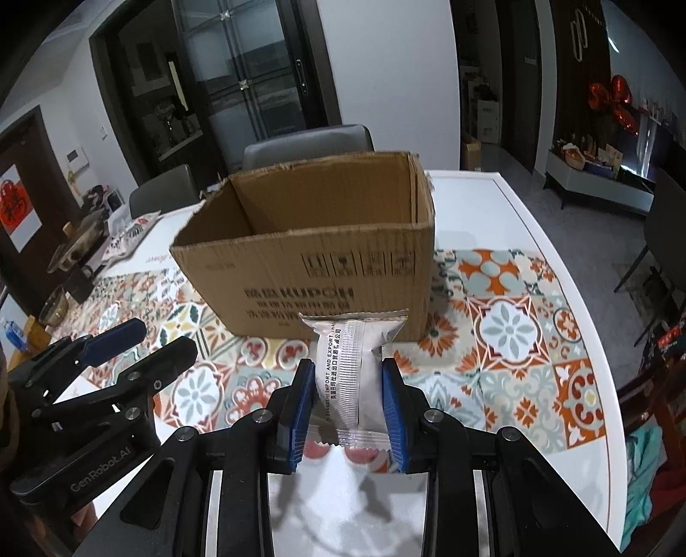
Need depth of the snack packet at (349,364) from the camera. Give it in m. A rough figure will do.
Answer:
0.11
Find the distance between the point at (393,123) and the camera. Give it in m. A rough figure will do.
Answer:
1.09
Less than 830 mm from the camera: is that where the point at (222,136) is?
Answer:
no
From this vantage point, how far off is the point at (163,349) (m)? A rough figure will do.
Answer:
0.11
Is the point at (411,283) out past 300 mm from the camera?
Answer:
no
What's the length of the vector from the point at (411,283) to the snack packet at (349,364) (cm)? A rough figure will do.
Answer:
11
